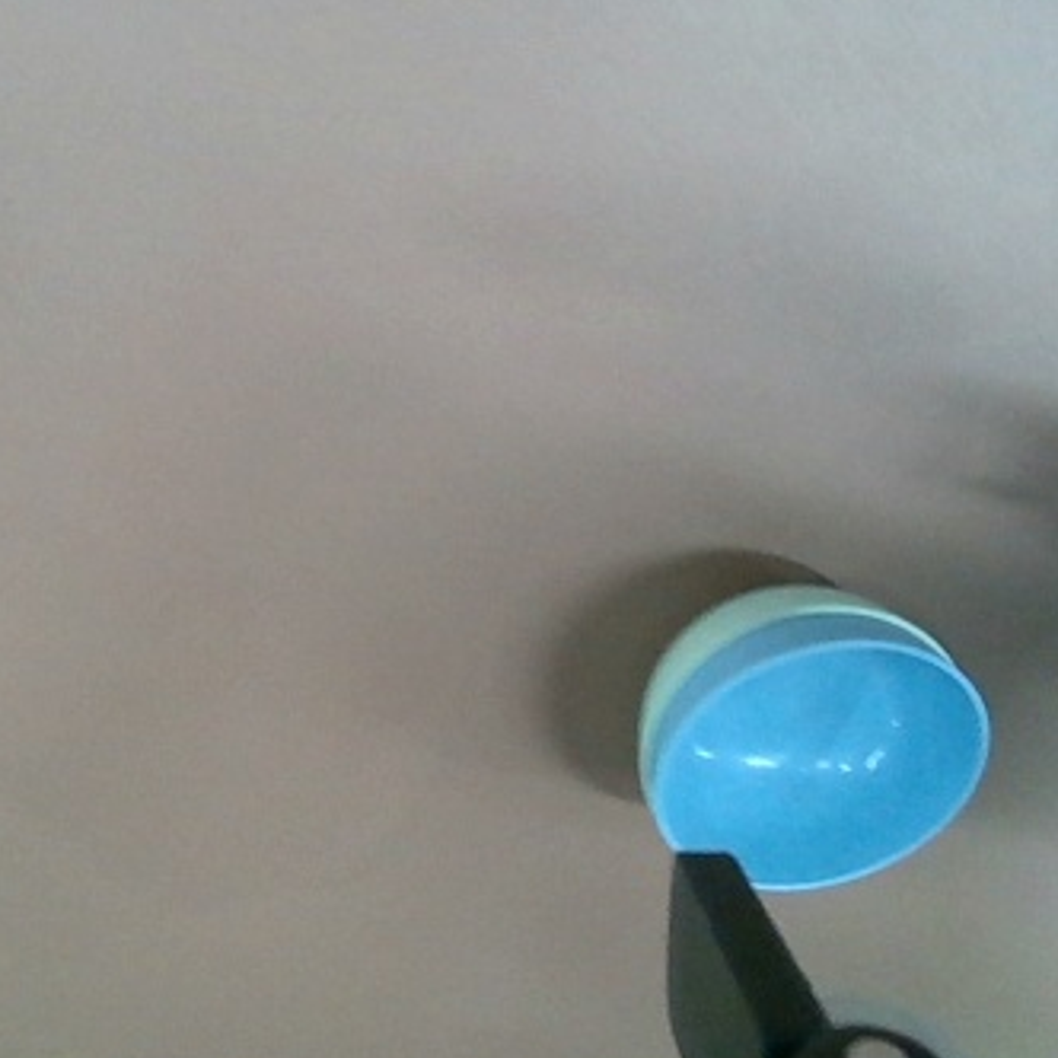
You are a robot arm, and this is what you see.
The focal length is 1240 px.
- Can you tell how far the round matte blue bowl at (x=817, y=747) is from the camera, in inches?
= 20.8
- Looking at the round matte blue bowl at (x=817, y=747), how wide is it, in inches?
= 5.2
